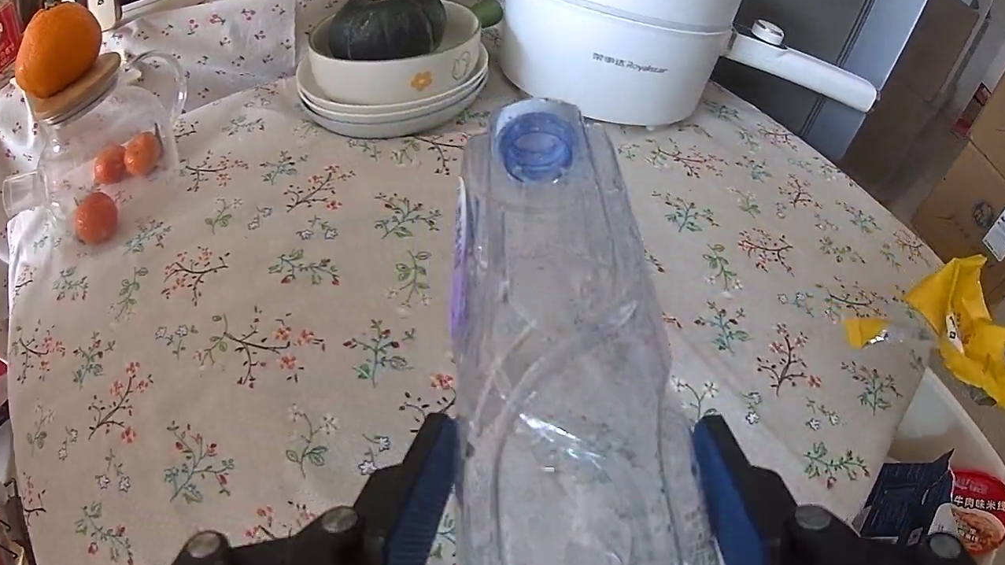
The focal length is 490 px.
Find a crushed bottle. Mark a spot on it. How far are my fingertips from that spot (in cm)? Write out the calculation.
Where the fingertips would meet: at (572, 429), depth ~ 13.1 cm
Crushed bottle: at (571, 375), depth ~ 11.5 cm
Forward = object depth - fingertip depth = 11.5 - 13.1 = -1.6 cm
Right of the fingertips ~ 0.0 cm
Down from the fingertips ~ -1.8 cm
Straight-line distance = sqrt(forward**2 + right**2 + down**2) = sqrt((-1.6)**2 + 0.0**2 + (-1.8)**2) = 2.4 cm
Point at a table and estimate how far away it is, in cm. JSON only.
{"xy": [225, 312], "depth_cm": 24.3}
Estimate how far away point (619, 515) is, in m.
0.094
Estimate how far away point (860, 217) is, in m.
0.441
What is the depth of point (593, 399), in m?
0.112
